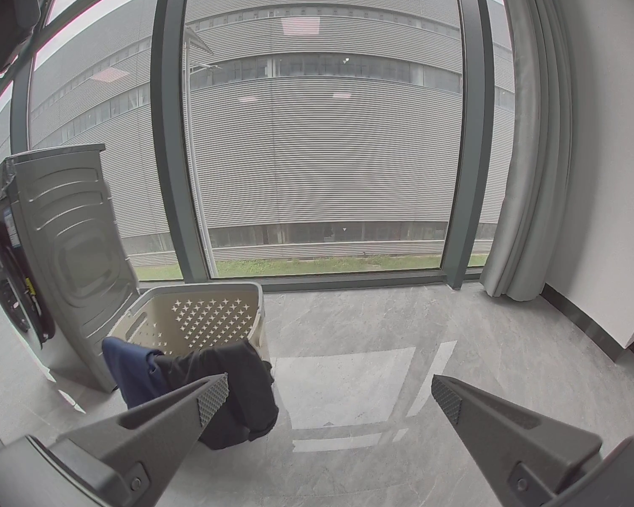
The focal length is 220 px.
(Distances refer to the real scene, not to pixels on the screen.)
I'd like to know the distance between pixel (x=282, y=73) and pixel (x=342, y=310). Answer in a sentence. It comes to 44.3 in.
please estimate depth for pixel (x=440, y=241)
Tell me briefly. About 46.8 in from the camera.
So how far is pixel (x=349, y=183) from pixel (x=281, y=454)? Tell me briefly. About 42.6 in.
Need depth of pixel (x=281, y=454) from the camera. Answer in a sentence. Pixel (x=281, y=454) sits about 17.0 in away.
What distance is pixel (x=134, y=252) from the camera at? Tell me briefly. Close to 43.3 in.
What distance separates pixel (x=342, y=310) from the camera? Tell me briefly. Estimated at 39.3 in.
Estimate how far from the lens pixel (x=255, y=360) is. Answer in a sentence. It's about 14.5 in away.
